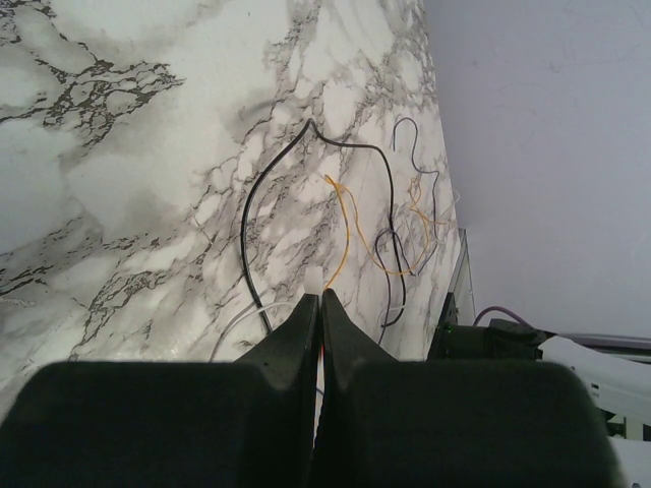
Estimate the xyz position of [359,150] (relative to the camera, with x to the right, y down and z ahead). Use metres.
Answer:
(0.031, -0.086, 0.365)

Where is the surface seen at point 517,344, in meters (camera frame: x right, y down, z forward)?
(0.238, 0.122, 0.491)

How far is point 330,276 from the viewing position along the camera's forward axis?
11.97 inches

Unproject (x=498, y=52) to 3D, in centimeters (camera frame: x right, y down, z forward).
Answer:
(29.4, -32.7, 66.9)

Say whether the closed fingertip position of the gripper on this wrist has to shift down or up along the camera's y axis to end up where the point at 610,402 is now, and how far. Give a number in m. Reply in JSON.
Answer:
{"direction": "down", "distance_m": 0.145}

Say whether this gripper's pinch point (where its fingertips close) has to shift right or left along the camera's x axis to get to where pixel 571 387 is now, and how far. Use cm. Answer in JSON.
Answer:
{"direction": "right", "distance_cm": 2.7}

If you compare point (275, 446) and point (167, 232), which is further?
point (167, 232)

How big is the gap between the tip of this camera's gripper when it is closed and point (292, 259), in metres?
0.11

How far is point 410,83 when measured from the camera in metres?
0.52

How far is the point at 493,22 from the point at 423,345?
538 millimetres

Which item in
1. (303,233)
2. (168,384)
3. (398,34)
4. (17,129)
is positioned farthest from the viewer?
(398,34)

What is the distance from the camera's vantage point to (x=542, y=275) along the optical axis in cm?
82.5

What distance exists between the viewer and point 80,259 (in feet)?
0.46

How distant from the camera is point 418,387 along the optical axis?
0.106 feet

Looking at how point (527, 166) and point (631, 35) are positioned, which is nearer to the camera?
point (631, 35)

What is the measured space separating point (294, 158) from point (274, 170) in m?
0.03

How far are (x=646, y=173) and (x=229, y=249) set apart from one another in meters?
0.76

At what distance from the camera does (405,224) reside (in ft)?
1.55

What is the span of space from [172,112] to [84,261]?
0.256 ft

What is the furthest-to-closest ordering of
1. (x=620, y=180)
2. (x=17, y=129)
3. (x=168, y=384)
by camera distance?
(x=620, y=180)
(x=17, y=129)
(x=168, y=384)

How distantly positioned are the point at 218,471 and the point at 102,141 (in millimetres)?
154

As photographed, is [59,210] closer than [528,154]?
Yes

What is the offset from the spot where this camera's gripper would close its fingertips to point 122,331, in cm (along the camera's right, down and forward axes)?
(-7.2, 1.6, 0.4)

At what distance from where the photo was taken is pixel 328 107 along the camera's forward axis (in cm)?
31.4

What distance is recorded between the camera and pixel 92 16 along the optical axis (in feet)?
0.49

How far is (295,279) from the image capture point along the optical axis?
0.857 feet

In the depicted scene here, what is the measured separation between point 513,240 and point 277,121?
0.70m
